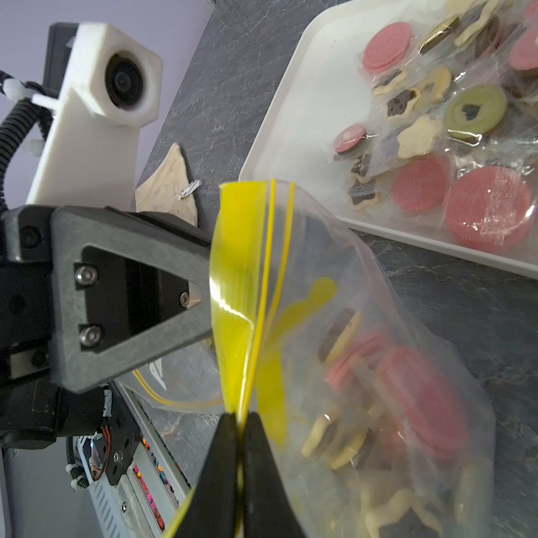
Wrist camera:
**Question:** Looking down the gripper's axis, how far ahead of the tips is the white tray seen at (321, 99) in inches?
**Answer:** 12.4

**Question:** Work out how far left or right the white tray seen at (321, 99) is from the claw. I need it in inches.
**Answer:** 3.7 right

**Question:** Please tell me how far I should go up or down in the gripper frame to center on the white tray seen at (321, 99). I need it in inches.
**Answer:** 3.5 up

